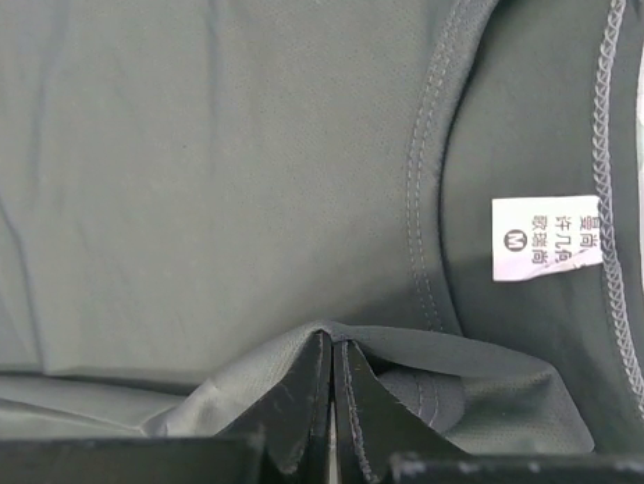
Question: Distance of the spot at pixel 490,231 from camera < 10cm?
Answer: nope

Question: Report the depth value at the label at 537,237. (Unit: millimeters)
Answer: 166mm, roughly.

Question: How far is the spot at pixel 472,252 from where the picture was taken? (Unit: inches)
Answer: Around 7.0in.

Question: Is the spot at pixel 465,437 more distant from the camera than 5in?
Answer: yep

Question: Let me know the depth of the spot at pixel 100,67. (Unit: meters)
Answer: Somewhere near 0.231m.

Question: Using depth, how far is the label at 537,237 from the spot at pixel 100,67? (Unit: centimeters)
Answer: I'd say 18.3cm.

